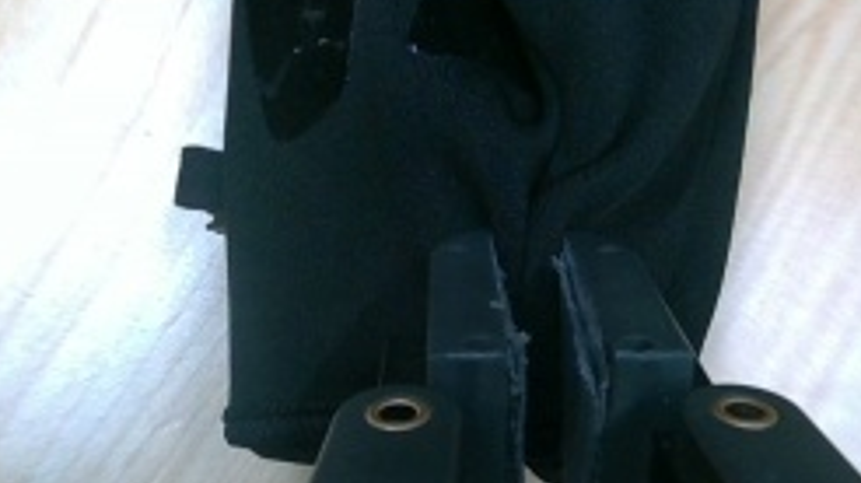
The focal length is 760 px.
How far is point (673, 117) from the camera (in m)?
0.103
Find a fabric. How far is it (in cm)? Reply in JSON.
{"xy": [495, 57], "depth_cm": 9.8}
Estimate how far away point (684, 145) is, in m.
0.107
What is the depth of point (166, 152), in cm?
14.8
